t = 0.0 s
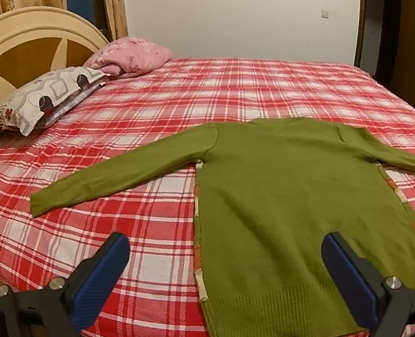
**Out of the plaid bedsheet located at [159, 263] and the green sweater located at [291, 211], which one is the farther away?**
The green sweater

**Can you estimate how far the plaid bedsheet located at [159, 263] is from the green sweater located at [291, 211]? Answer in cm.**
20.4 cm

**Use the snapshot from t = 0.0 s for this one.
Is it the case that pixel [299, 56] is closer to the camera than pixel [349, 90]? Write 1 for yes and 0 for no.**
0

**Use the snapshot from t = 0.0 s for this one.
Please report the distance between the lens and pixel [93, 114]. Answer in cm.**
70.6 cm

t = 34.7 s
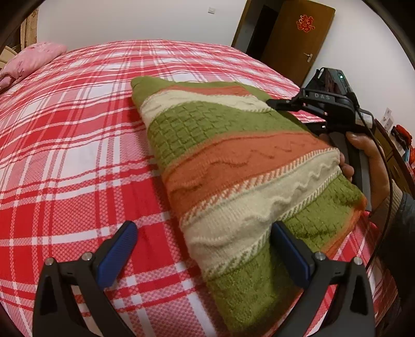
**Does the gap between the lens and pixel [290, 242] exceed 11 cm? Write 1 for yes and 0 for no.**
0

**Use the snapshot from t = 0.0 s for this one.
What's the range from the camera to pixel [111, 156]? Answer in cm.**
48.4 cm

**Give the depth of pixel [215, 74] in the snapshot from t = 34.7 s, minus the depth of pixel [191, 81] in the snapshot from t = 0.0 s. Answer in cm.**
-61.4 cm

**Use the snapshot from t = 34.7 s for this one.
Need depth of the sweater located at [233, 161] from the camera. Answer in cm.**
9.6 cm

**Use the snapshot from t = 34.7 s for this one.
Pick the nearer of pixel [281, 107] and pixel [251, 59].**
Pixel [281, 107]

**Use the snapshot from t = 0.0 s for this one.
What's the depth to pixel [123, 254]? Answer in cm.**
10.6 cm

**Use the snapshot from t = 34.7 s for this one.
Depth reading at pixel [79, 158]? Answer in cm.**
12.8 cm

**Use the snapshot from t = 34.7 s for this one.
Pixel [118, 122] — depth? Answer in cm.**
17.2 cm

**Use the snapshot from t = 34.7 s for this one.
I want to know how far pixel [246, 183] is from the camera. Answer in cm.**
8.9 cm

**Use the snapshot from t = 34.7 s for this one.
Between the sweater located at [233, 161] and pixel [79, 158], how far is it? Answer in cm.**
15.3 cm

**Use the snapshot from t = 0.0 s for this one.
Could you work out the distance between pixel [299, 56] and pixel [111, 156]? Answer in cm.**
214.4 cm

